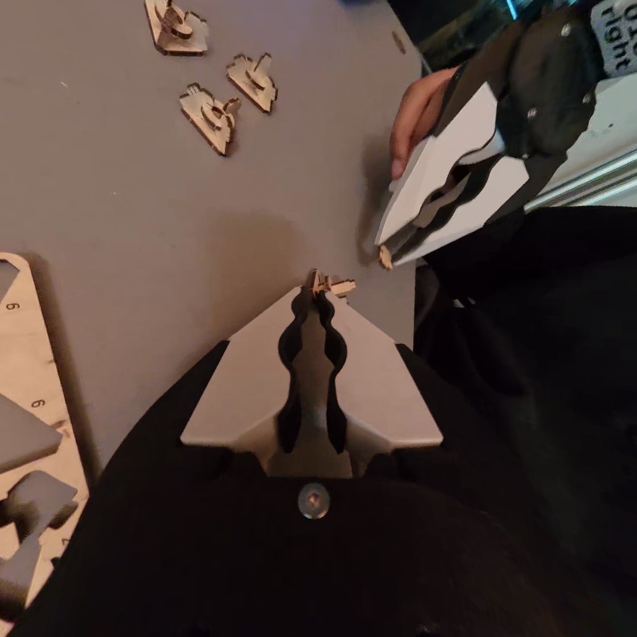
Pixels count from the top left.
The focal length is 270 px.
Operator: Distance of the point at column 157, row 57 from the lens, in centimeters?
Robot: 14.0 cm
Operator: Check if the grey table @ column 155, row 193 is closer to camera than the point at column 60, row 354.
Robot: no
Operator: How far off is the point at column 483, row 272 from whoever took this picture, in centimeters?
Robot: 37.6 cm
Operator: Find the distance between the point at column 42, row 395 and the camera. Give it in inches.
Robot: 3.2 in
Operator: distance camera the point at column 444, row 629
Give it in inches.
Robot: 1.5 in
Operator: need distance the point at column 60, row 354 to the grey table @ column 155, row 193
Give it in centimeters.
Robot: 7.8 cm
